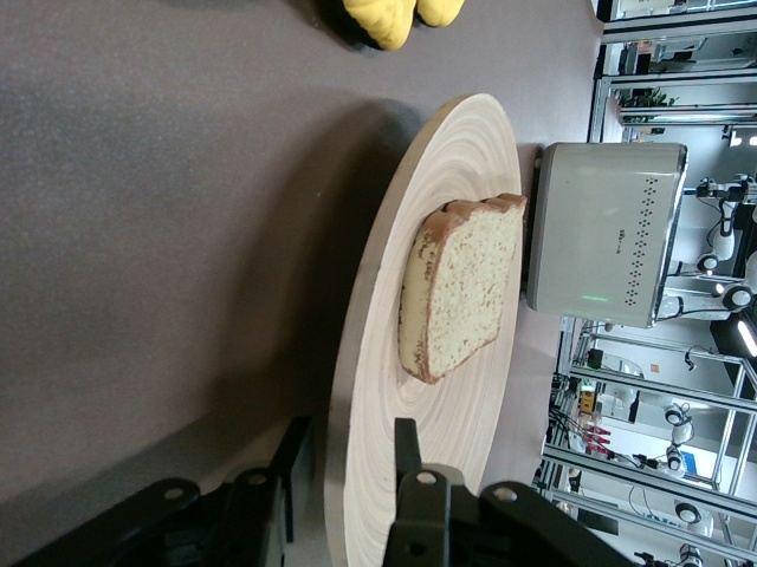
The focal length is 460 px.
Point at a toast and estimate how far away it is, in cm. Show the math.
Pixel: (455, 284)
Edges: (430, 382), (477, 200)
Apparent span = sqrt((477 - 430)**2 + (382 - 200)**2) = 188 px
Physical span ~ 11.1 cm
Depth = focal length * physical span / apparent span = 460 * 11.1 / 188 = 27.2 cm
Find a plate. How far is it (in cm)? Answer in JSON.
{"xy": [461, 155], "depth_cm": 26.5}
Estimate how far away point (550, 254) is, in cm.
64.6
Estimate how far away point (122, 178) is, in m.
0.12
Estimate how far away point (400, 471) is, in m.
0.12
